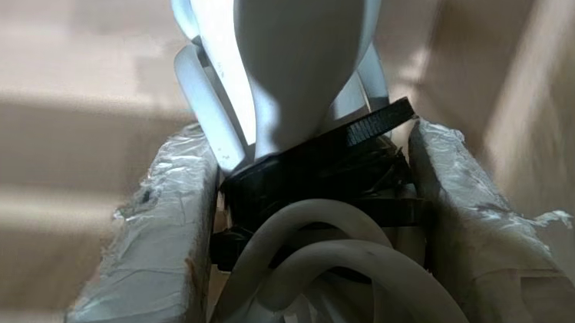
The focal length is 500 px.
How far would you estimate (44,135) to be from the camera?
33.7 centimetres

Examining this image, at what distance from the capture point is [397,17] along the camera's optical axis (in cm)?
31.5

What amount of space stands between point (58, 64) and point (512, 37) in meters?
0.271

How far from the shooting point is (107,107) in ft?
1.122

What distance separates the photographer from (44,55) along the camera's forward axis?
32.0 cm

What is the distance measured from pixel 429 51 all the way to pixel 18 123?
0.280m

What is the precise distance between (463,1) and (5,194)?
0.975ft

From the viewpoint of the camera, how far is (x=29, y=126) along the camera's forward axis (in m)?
0.338

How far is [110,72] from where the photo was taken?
1.077ft

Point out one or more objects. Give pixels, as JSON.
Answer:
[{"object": "bundled cord", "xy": [365, 271]}, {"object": "hair dryer", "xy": [294, 41]}]

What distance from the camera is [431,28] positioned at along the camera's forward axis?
316 millimetres

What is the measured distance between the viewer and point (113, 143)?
343mm

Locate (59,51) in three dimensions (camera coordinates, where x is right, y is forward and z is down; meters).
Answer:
(-0.149, 0.319, -0.072)

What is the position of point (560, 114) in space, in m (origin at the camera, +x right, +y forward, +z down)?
(0.201, 0.370, -0.034)

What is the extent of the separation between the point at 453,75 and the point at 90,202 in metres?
0.234
